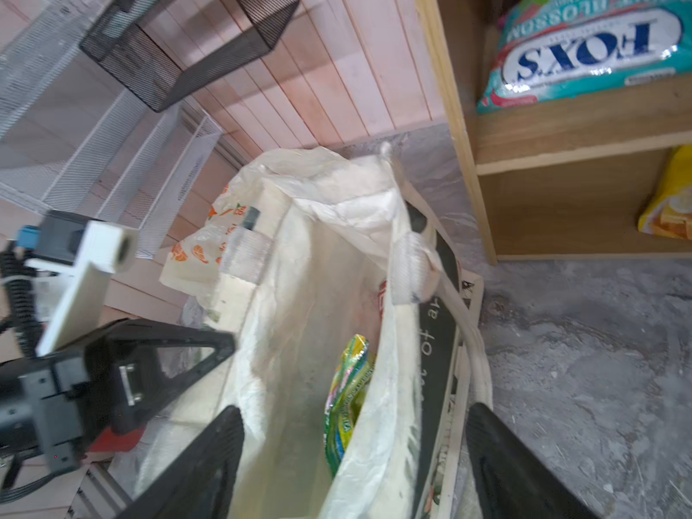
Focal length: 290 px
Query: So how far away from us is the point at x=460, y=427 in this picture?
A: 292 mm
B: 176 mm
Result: A
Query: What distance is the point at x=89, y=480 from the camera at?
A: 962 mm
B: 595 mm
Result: B
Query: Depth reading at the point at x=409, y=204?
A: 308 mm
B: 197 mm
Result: B
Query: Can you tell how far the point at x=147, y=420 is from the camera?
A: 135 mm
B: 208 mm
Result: B
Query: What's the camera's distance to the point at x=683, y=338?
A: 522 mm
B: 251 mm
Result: B
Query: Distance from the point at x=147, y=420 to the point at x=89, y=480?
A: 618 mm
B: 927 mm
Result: A
